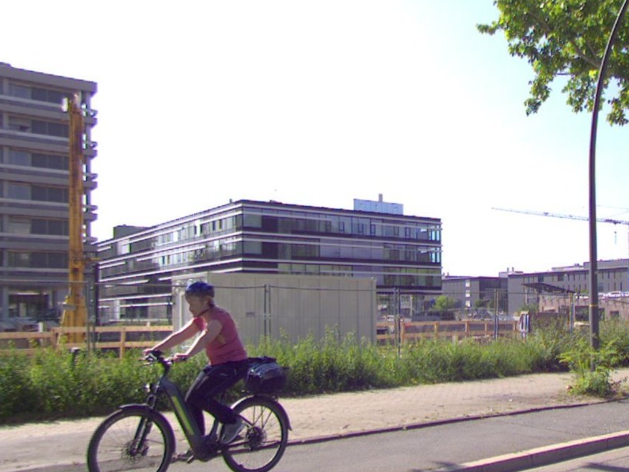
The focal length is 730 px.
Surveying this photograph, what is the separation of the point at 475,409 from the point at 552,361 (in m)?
6.95

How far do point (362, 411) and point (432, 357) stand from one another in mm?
5142

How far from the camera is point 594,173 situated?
1301 cm

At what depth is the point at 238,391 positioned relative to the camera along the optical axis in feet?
21.4

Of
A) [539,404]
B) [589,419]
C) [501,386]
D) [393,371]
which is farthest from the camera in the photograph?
[393,371]

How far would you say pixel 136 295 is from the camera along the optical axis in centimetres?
1353

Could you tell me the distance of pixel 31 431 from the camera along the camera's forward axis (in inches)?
361

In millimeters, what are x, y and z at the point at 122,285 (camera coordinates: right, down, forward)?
(-3313, 871, 13365)

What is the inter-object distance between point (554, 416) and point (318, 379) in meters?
4.84

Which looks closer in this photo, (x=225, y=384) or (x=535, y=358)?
(x=225, y=384)

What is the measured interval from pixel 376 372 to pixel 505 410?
3.90m

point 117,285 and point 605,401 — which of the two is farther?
point 117,285

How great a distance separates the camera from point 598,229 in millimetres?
12897

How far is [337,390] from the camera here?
42.5 feet

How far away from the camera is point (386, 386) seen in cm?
1346

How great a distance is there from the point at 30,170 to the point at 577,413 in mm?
83983

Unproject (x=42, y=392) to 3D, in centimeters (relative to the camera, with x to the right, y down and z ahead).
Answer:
(-390, 223, 1110)

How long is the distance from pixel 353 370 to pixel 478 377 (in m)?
3.12

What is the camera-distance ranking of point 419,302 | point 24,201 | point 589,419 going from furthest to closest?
1. point 24,201
2. point 419,302
3. point 589,419

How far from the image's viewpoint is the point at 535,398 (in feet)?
38.1

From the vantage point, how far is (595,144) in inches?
513

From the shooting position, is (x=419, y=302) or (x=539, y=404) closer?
(x=539, y=404)

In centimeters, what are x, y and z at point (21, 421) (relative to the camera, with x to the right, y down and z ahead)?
(-385, 240, 1015)
